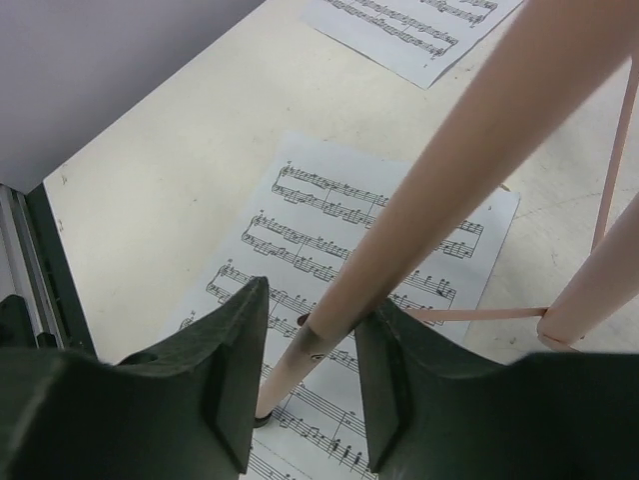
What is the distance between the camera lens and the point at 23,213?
48.2 cm

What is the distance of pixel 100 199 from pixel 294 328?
28.5 centimetres

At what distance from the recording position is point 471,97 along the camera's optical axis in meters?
0.072

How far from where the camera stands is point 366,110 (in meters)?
0.360

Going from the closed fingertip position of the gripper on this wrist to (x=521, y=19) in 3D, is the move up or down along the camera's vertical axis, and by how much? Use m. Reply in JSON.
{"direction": "up", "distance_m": 0.053}

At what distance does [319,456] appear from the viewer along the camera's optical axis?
247 millimetres

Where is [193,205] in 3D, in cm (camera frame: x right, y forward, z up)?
(-12.0, 38.0, 3.2)

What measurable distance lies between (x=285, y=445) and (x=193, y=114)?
35.1 centimetres

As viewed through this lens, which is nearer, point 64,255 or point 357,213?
point 357,213

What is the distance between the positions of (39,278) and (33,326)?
6.0 centimetres

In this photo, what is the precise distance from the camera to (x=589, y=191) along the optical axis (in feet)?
0.873

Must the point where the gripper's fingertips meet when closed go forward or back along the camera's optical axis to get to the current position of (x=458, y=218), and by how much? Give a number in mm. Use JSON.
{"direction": "back", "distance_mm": 64}

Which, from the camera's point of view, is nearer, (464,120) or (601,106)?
(464,120)

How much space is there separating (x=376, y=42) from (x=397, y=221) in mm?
360

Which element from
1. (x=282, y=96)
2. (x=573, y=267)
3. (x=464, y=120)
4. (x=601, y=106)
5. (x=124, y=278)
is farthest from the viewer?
(x=282, y=96)

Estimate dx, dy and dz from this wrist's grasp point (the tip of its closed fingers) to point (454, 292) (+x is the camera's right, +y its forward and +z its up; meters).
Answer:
(0.096, 0.116, -0.018)

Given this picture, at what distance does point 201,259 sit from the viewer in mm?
349

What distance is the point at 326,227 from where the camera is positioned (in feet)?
1.050

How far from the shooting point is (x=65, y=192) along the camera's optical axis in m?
0.460

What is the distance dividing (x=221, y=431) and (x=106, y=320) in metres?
0.333

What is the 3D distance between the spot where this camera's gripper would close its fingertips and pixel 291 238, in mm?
180

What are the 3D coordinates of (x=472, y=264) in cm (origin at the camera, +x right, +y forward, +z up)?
(10.7, 27.0, -1.8)

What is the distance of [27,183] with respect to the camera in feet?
1.696

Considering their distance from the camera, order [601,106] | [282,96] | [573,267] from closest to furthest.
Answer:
[573,267]
[601,106]
[282,96]

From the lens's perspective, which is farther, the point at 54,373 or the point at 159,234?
the point at 159,234

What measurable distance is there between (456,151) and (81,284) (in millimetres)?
412

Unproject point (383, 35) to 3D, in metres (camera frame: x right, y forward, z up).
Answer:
(0.067, 0.394, 0.205)
